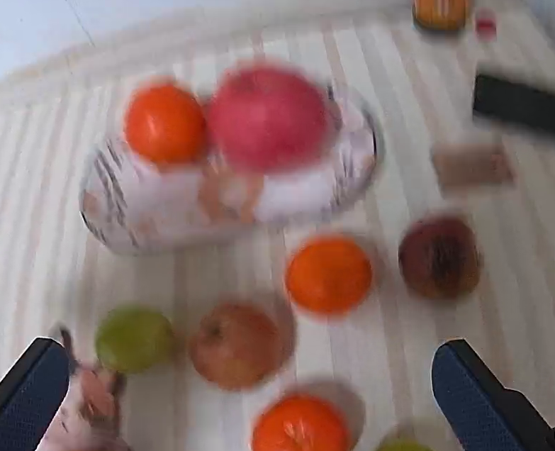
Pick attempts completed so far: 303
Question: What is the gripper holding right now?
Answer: Nothing

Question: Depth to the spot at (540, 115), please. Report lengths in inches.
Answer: Its depth is about 14.7 in.

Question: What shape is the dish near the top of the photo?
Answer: It is a long oval with rounded ends.

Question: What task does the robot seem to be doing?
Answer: It seems to be moving fruit from the table onto the dish.

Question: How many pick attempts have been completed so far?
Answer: 303 pick attempts

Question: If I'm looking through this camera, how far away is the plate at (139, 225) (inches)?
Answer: It's about 15.4 in away.

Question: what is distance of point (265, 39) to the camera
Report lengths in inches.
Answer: I'd say 19.4 in.

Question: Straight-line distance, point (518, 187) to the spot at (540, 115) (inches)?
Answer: My estimate is 3.5 in.

